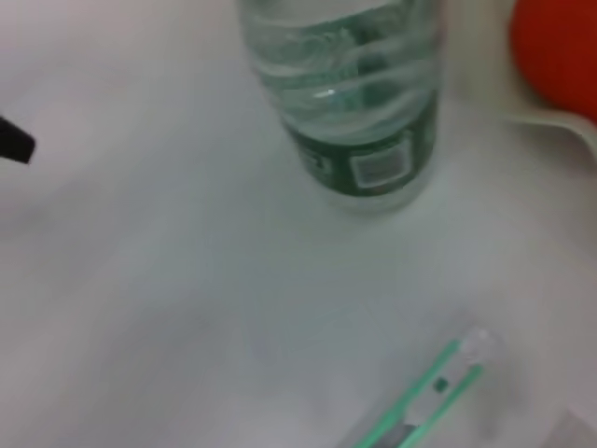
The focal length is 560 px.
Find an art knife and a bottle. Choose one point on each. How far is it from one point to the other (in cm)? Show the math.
Art knife: pixel (423, 397), depth ≈ 22.9 cm
Bottle: pixel (360, 103), depth ≈ 16.2 cm
Difference across the image ≈ 10.9 cm
Depth difference = 22.9 - 16.2 = 6.7 cm
Distance = √(difference across the image² + depth difference²) = √(10.9² + 6.7²) = 12.8 cm
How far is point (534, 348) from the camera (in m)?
0.228
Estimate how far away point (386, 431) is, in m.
0.226
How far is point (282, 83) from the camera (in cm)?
16.0
